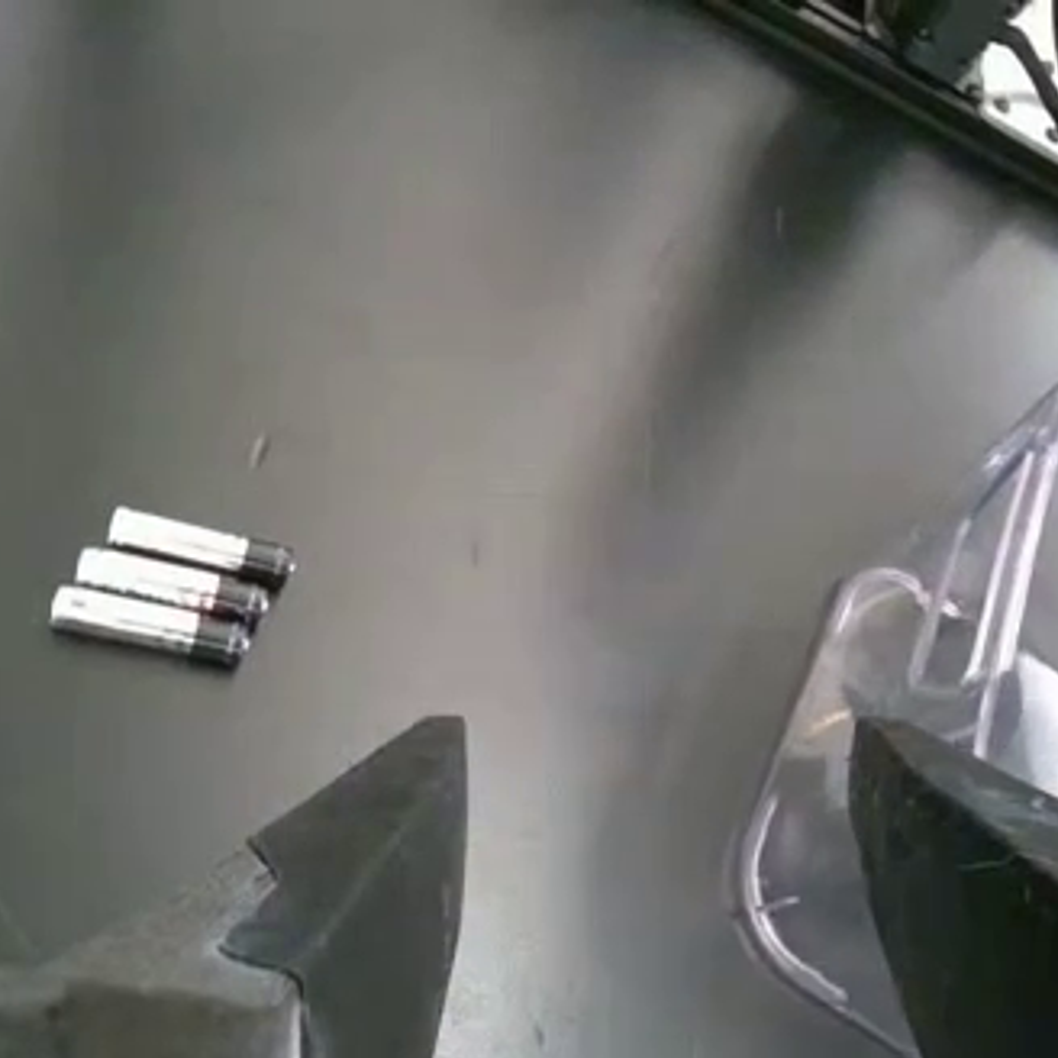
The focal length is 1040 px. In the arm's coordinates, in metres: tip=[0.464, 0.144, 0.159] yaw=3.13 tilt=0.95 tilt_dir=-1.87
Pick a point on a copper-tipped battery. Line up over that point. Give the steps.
Copper-tipped battery: at (130, 575)
Going straight down, the gripper lands at: (341, 992)
Offset right in the image ≈ -0.064 m
Offset up in the image ≈ 0.089 m
Image right, in the arm's axes = (cos(yaw), sin(yaw)) = (cos(3.13), sin(3.13)) = (-1.000, 0.012)
Image up, in the arm's axes = (-sin(yaw), cos(yaw)) = (-0.012, -1.000)
Move = offset right * image right + offset up * image up = -0.064 * (-1.000, 0.012) + 0.089 * (-0.012, -1.000) = (0.063, -0.090) m
Target = tip + move = (0.464, 0.144) + (0.063, -0.090) = (0.527, 0.054) m
Distance to move = sqrt(0.063^2 + (-0.090)^2) = 0.110 m
Lined up before the move (within 0.02 m)? 0.110 >= 0.02, so no
